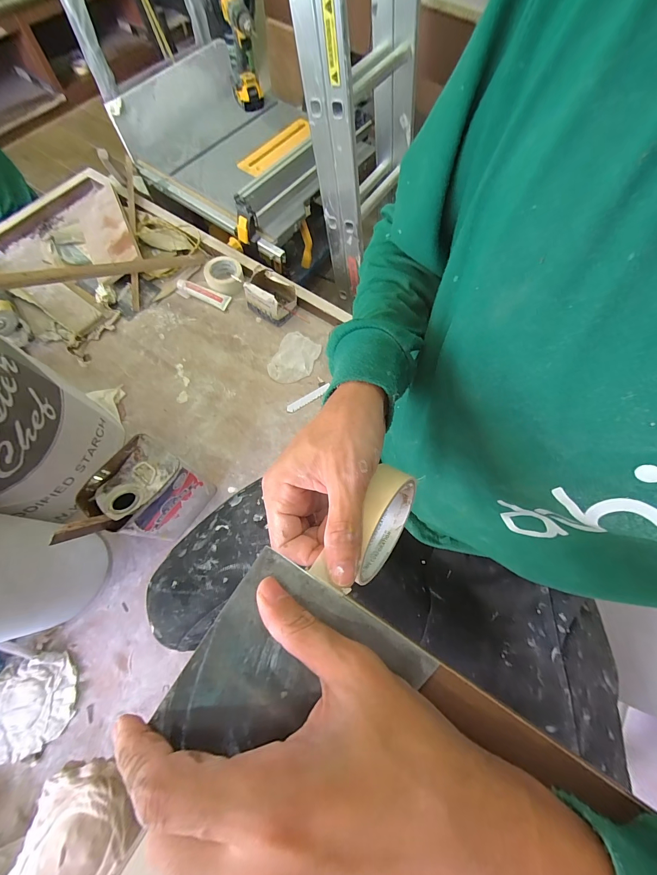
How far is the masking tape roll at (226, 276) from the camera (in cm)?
98.3
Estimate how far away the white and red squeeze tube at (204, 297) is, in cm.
96.9
